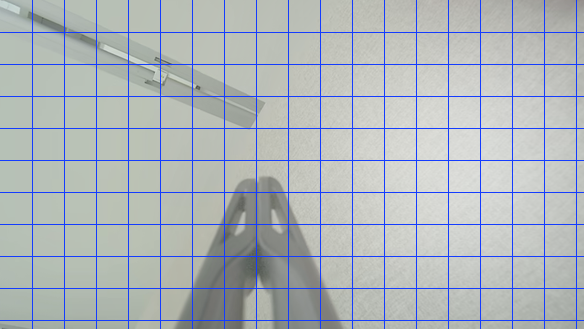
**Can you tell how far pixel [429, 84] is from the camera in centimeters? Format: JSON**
{"result_cm": 21.4}

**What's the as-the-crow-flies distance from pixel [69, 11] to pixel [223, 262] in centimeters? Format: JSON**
{"result_cm": 73.3}

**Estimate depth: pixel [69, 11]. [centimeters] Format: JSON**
{"result_cm": 60.7}

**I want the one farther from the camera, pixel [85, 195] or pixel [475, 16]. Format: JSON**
{"result": "pixel [85, 195]"}

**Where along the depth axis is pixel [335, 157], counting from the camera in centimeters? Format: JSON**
{"result_cm": 26.3}

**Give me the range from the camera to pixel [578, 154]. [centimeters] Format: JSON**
{"result_cm": 14.5}

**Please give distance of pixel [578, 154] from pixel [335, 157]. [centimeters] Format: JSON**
{"result_cm": 14.1}

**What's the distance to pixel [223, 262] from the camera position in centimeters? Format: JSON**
{"result_cm": 7.3}

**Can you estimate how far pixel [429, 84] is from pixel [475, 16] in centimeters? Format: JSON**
{"result_cm": 4.2}

